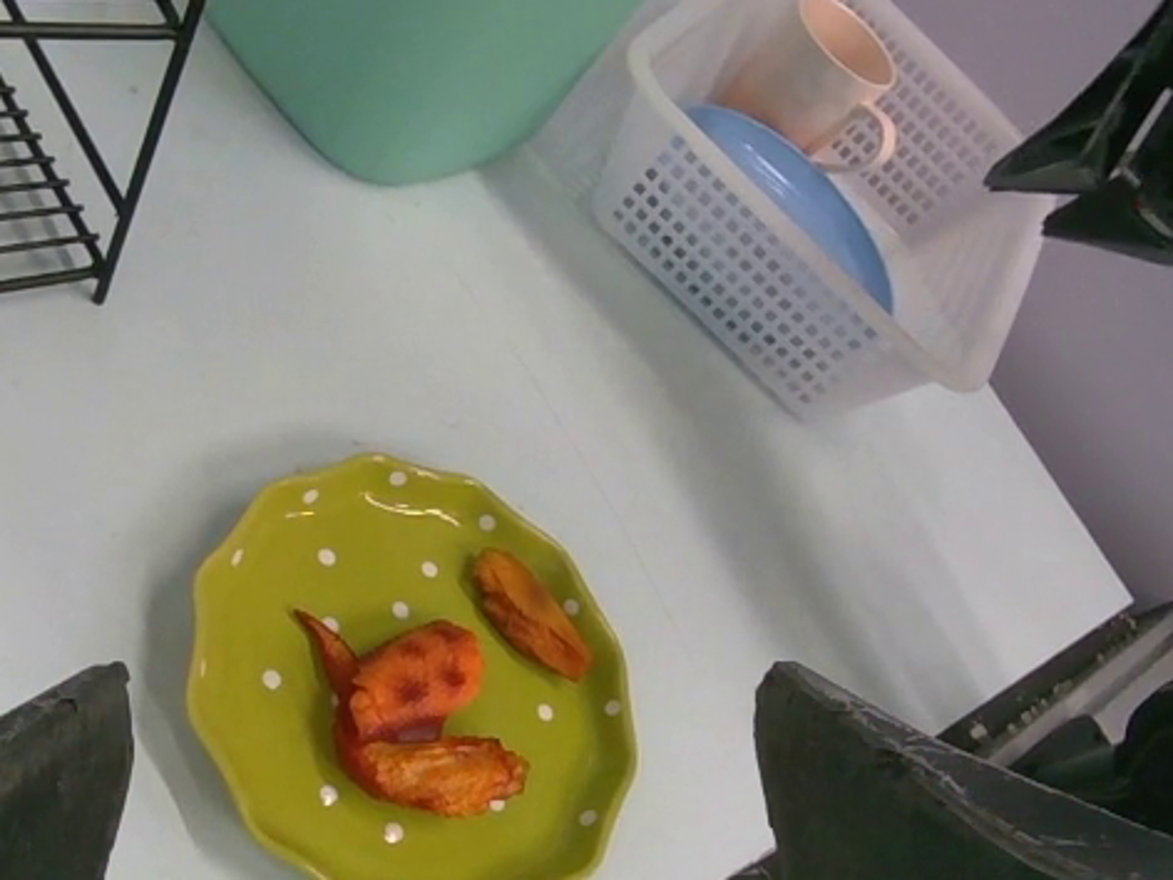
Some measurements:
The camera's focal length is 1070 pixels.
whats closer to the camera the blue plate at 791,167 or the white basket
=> white basket
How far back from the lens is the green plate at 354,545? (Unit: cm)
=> 44.8
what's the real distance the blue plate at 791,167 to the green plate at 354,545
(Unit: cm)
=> 46.7
